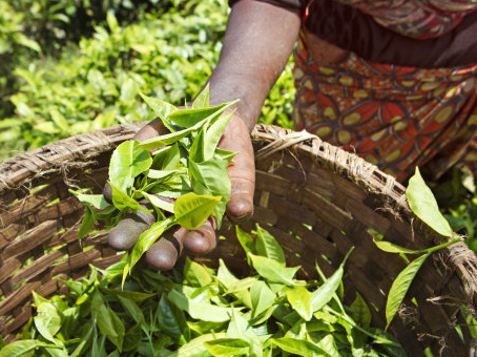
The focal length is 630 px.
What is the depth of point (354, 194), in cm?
65.2
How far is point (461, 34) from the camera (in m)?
0.75
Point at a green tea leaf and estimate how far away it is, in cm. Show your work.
Location: (401, 288)
Edges: (386, 327), (426, 253)
Apparent size = √((426 − 386)² + (327 − 253)²) = 84 px
Real size ≈ 8.0 cm
Depth = focal length × real size ÷ apparent size = 630 × 8.0 ÷ 84 = 60.0 cm
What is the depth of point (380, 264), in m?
0.66
